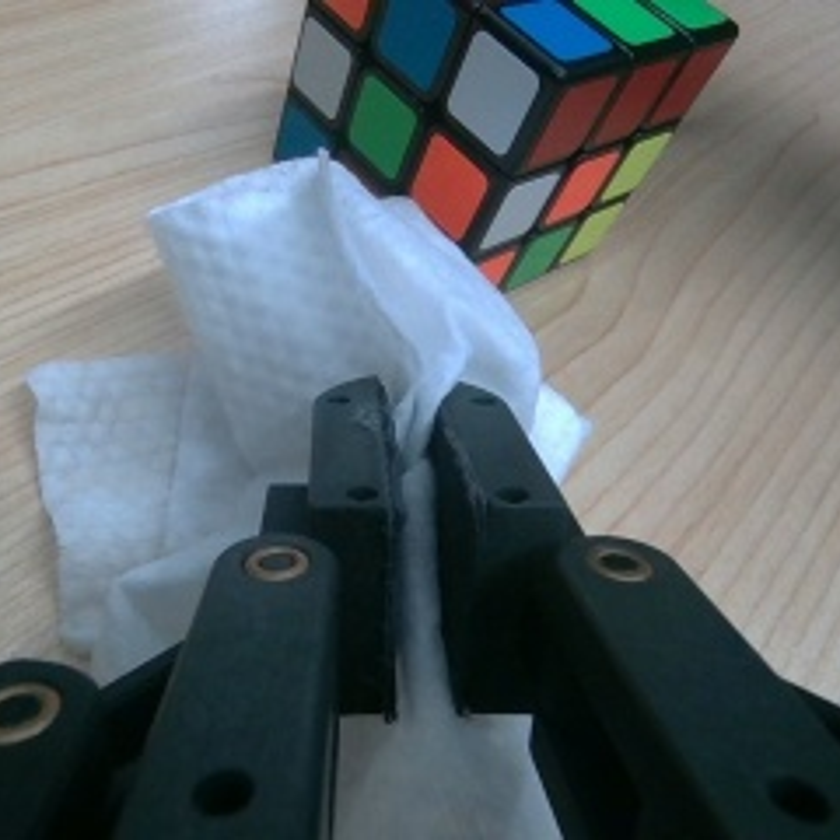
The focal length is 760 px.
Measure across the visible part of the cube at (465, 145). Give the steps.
Physical size ≈ 8.0 cm
Opposite edges: (274, 145), (666, 145)
Apparent size = 666 - 274 = 392 px
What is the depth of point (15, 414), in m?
0.120
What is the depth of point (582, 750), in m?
0.065
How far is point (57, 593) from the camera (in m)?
0.106
